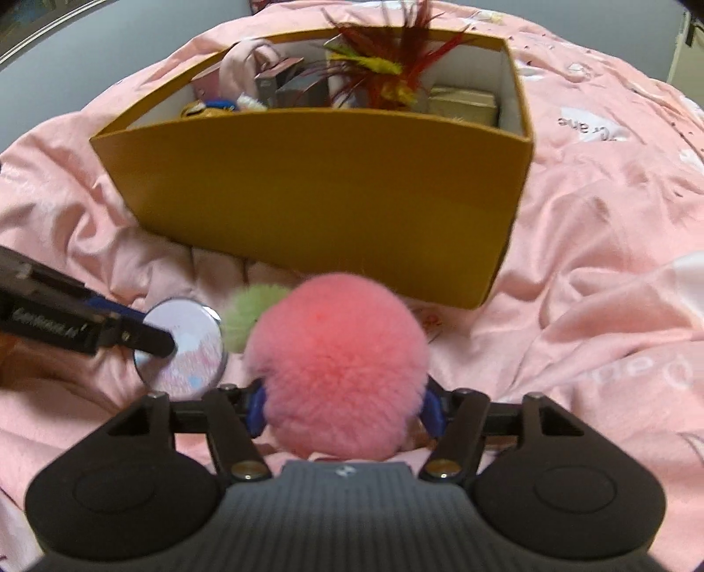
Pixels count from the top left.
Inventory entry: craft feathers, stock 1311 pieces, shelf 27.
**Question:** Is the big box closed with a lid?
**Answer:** No, it's open.

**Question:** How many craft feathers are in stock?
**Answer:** There are 1311 pieces in stock.

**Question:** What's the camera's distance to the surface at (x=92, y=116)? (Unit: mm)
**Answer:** 231 millimetres

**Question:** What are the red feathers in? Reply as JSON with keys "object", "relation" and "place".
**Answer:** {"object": "red feathers", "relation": "in", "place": "mustard-yellow box"}

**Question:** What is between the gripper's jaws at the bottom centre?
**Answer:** A fluffy pink pompom.

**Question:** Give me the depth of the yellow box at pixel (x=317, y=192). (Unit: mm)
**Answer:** 153 millimetres

